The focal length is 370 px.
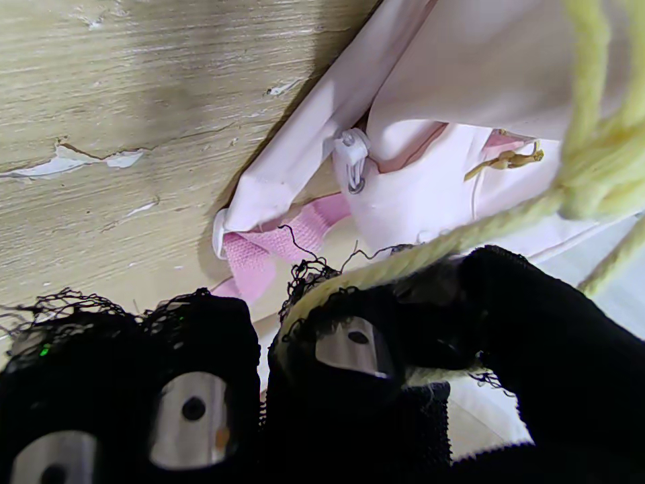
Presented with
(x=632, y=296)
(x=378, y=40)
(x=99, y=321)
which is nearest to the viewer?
(x=99, y=321)

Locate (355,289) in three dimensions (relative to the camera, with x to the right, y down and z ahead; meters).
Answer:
(0.007, 0.011, 0.084)

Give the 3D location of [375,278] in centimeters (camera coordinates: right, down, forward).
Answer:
(1.3, 0.9, 9.1)

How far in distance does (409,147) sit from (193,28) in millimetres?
104

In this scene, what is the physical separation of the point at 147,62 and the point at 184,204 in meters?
0.083

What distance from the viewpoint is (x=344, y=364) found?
6.6 centimetres

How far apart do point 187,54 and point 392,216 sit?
0.110 metres

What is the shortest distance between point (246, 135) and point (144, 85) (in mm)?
55

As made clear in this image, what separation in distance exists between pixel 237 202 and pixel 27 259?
0.341ft

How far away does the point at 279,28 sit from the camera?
12.8 centimetres

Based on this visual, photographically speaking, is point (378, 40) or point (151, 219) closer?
point (378, 40)

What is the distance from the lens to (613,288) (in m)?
0.633

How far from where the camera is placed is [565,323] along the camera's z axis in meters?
0.070

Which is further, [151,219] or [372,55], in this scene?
[151,219]

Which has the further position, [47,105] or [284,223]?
[284,223]

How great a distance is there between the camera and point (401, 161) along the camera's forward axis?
0.177 m

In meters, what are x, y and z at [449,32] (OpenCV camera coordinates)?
(0.046, -0.076, 0.139)

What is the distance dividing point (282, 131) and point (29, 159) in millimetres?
103

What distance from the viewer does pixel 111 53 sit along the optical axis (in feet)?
0.336

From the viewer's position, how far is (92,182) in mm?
138

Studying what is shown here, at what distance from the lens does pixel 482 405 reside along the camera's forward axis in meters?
0.466

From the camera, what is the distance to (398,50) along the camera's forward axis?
6.13 inches

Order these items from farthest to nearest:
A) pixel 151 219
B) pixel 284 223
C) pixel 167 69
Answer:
1. pixel 284 223
2. pixel 151 219
3. pixel 167 69
